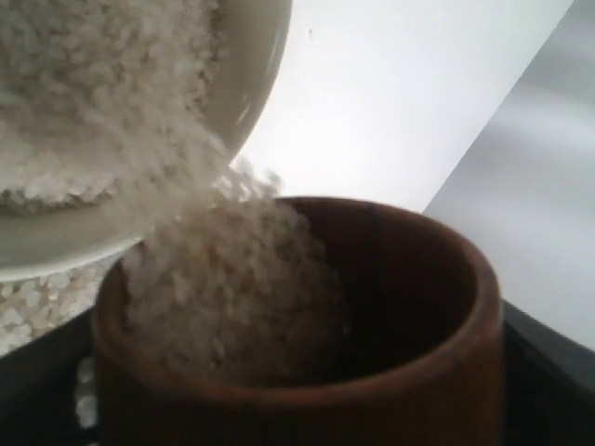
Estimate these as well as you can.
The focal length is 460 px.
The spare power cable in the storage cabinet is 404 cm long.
Could you figure out which of the wooden cup @ (437, 307) and the spot at pixel (243, 58) is farther away?
The farther one is the spot at pixel (243, 58).
Check whether the distance from the camera to the white bowl @ (267, 56) exceeds 30 cm. Answer yes or no.
No
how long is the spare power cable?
404 cm
farther from camera: the spot at pixel (116, 413) or the spot at pixel (543, 85)?
That's the spot at pixel (543, 85).
What is the direct line distance between the wooden cup @ (437, 307) and the white bowl @ (267, 56)?
Roughly 9.0 cm.
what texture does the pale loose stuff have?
grainy, like rice
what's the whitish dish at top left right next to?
a brown cup
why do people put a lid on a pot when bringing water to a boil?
It traps heat and steam so the water boils faster.
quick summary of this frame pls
A close-up of a reddish-brown cup and a whitish bowl, both holding pale rice-like grains, with more grains lying loose at the lower left.
